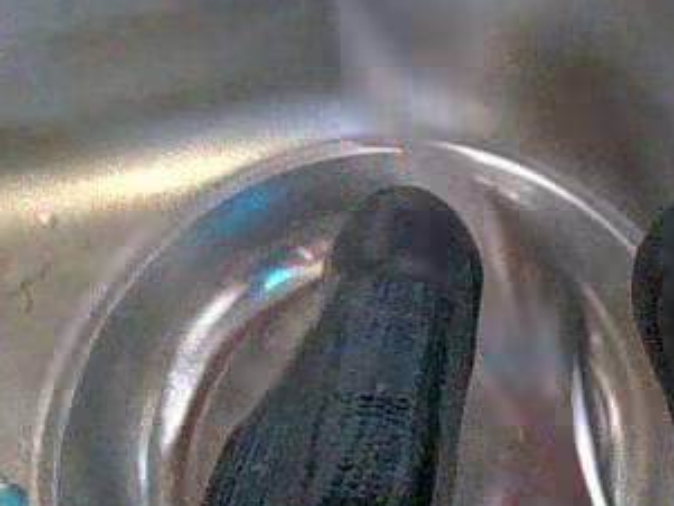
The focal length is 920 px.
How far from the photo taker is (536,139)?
296mm

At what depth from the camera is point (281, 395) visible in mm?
72

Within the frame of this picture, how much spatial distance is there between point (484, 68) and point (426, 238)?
21.2cm

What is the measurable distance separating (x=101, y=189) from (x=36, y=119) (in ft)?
0.10

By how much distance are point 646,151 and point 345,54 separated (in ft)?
0.33

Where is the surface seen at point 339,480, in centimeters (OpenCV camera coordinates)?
(0.0, 1.5, 6.3)

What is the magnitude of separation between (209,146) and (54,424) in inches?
4.47

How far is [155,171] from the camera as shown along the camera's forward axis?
32.0cm

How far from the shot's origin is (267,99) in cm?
30.5

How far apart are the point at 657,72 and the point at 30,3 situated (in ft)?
0.59

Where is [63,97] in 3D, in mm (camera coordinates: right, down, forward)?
(-84, -50, 298)

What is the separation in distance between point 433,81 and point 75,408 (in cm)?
14.7

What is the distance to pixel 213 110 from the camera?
1.012 feet

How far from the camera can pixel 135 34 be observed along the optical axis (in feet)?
0.92

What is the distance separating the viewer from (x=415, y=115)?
308mm

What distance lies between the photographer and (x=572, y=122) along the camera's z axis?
0.28 m

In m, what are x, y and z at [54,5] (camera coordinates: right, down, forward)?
(-0.079, -0.071, 0.267)

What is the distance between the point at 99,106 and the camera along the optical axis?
0.30 m
